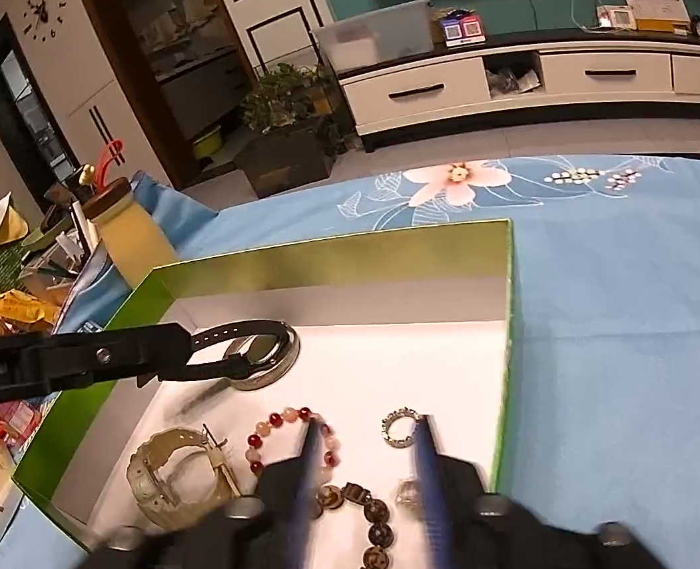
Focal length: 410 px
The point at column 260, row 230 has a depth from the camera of 18.0 inches.
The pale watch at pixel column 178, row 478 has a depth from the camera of 8.8 inches.
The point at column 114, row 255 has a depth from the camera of 16.0 inches.
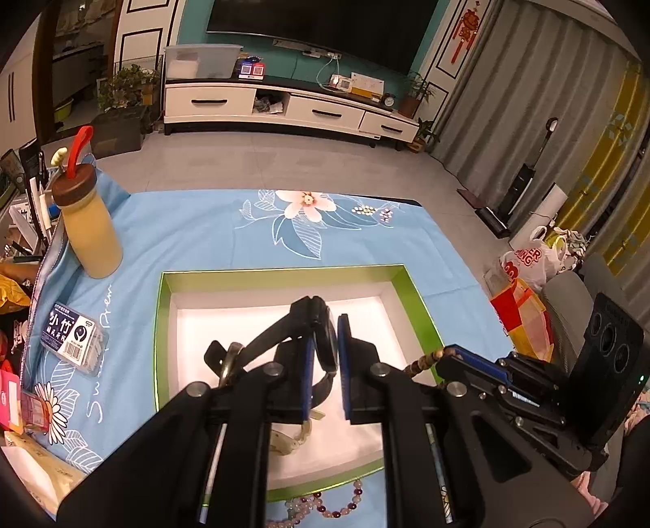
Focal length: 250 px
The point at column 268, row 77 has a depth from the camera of 55.3 inches.
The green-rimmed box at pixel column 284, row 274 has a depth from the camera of 9.7 inches.
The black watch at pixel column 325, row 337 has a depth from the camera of 4.1 inches.
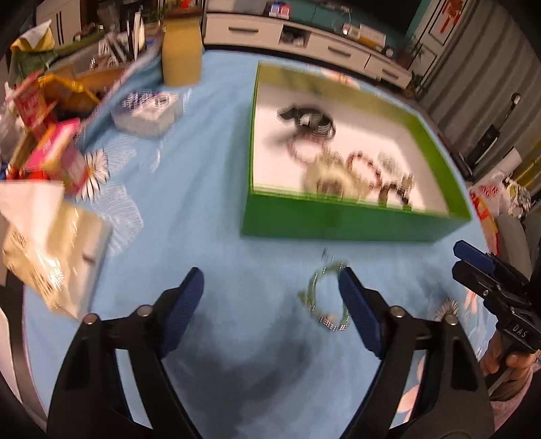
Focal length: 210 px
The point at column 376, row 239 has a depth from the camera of 7.6 inches.
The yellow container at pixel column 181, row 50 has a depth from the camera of 8.5 inches.
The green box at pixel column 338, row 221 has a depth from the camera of 6.0 inches.
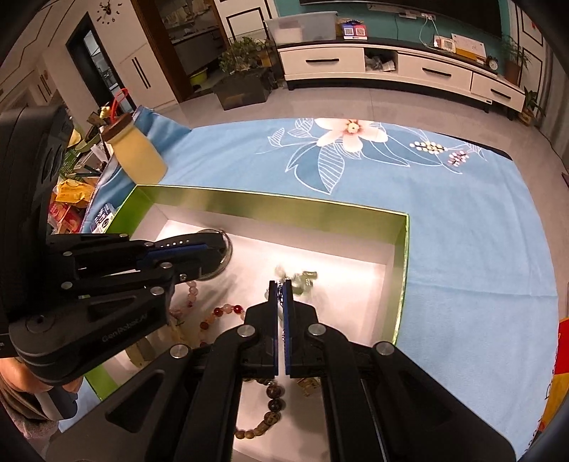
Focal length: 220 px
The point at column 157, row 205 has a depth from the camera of 9.5 inches.
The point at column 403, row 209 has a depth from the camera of 7.9 inches.
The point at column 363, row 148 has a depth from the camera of 10.4 inches.
